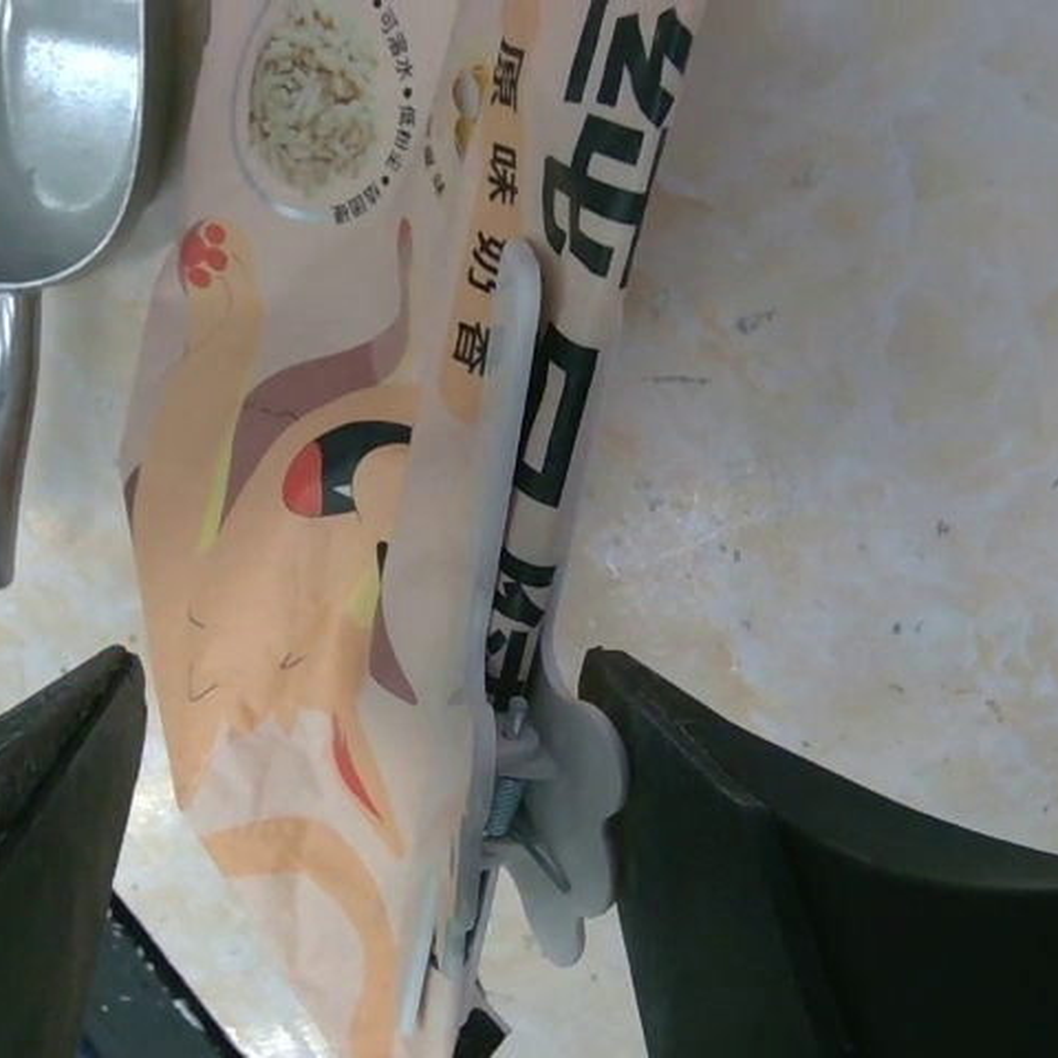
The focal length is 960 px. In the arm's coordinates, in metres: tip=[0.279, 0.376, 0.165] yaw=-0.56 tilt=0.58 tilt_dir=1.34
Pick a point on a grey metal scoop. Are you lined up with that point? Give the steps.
Grey metal scoop: pixel (14, 89)
Going straight down, the gripper lands at: (479, 451)
Error right in the picture ≈ -0.134 m
Error up in the picture ≈ 0.101 m
Picture right, in the arm's axes = (cos(yaw), sin(yaw)) = (cos(-0.56), sin(-0.56)) = (0.847, -0.531)
Picture up, in the arm's axes = (-sin(yaw), cos(yaw)) = (0.531, 0.847)
Move = error right · picture right + error up · picture up = -0.134 · (0.847, -0.531) + 0.101 · (0.531, 0.847) = (-0.060, 0.157) m
Goal = tip + move = (0.279, 0.376) + (-0.060, 0.157) = (0.219, 0.533) m
Length of the move = √((-0.060)² + 0.157²) = 0.168 m
Lined up (within 0.02 m)? 0.168 ≥ 0.02, so no
